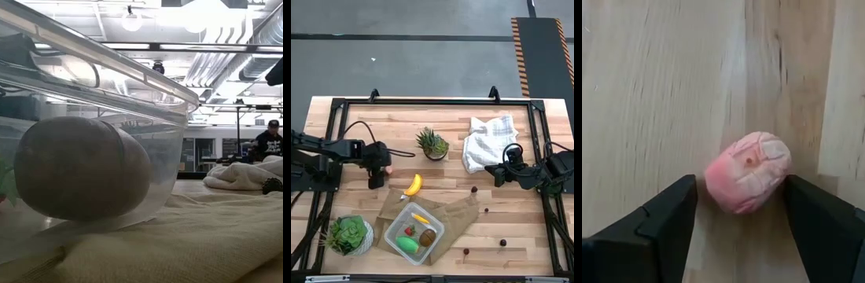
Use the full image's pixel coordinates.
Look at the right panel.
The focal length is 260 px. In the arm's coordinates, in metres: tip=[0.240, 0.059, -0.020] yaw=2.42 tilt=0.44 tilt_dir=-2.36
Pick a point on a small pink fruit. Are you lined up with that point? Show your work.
Small pink fruit: at (748, 170)
Going straight down, the gripper lands at: (744, 188)
Offset right in the image ≈ 0.000 m
Offset up in the image ≈ 0.008 m
Image right, in the arm's axes = (cos(yaw), sin(yaw)) = (cos(2.42), sin(2.42)) = (-0.751, 0.661)
Image up, in the arm's axes = (-sin(yaw), cos(yaw)) = (-0.661, -0.751)
Move = offset right · image right + offset up · image up = 0.000 · (-0.751, 0.661) + 0.008 · (-0.661, -0.751) = (-0.005, -0.006) m
New position = tip + move = (0.240, 0.059) + (-0.005, -0.006) = (0.235, 0.053) m
Distance to move = √((-0.005)² + (-0.006)²) = 0.008 m
Lined up (within 0.02 m)? 0.008 < 0.02, so yes
